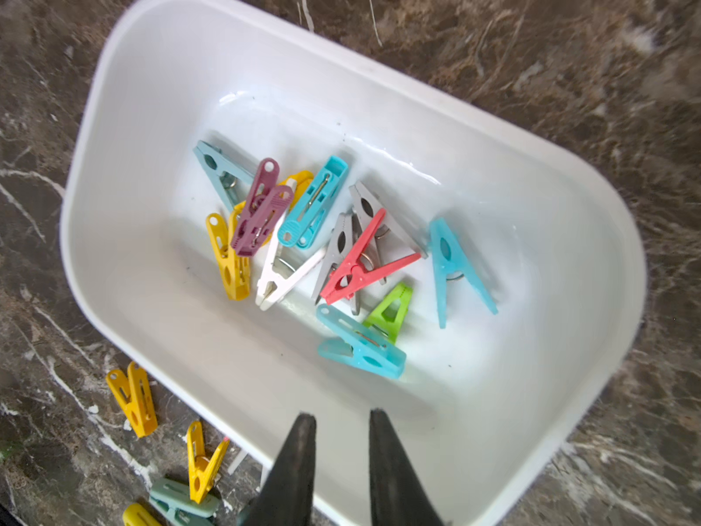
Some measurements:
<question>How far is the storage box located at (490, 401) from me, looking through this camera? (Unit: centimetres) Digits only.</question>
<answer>15.1</answer>
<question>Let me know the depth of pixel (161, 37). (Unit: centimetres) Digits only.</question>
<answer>14.0</answer>
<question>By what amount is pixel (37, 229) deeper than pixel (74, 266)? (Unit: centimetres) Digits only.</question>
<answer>9.4</answer>
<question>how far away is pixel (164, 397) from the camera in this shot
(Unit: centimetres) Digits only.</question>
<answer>23.3</answer>
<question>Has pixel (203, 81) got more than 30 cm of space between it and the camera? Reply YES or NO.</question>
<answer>NO</answer>
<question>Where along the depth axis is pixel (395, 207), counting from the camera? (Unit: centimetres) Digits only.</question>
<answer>17.1</answer>
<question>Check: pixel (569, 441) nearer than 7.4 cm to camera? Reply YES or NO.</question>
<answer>NO</answer>
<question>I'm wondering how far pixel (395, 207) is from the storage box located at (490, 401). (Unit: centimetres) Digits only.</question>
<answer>10.7</answer>
